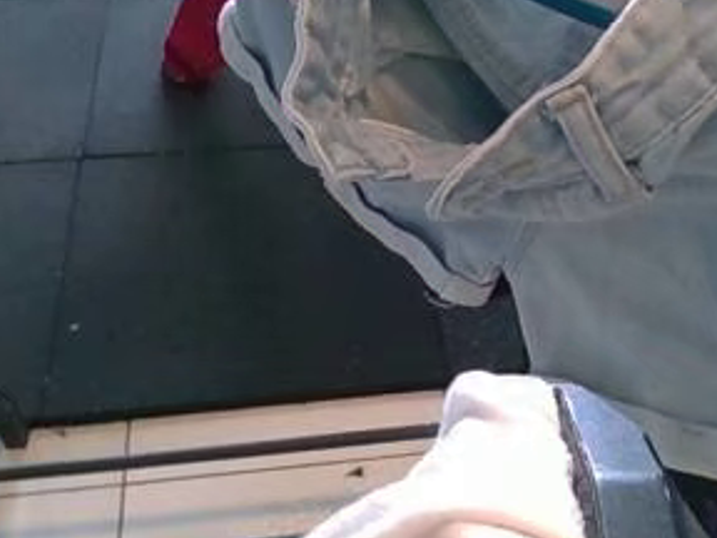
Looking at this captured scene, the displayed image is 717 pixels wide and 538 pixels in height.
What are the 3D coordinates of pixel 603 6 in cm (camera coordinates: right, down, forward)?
(8.5, -9.2, 34.4)

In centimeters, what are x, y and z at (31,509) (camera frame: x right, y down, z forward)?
(-31.6, 23.3, 100.2)

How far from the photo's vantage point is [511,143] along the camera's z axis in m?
0.288

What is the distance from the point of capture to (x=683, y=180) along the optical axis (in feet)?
1.022

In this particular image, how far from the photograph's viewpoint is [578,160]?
0.288 meters

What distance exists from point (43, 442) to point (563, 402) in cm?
103.0

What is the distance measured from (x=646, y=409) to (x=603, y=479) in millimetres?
343

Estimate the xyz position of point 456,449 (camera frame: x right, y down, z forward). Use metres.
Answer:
(0.008, 0.015, 0.084)

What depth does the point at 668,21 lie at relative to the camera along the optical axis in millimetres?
264

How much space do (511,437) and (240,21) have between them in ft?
1.238

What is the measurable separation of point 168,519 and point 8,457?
0.179m

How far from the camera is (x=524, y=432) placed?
8.6cm

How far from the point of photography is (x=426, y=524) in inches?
2.94

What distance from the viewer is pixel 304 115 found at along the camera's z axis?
35.6 cm

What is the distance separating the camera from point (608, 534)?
7.3 centimetres

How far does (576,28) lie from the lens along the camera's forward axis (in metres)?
0.353
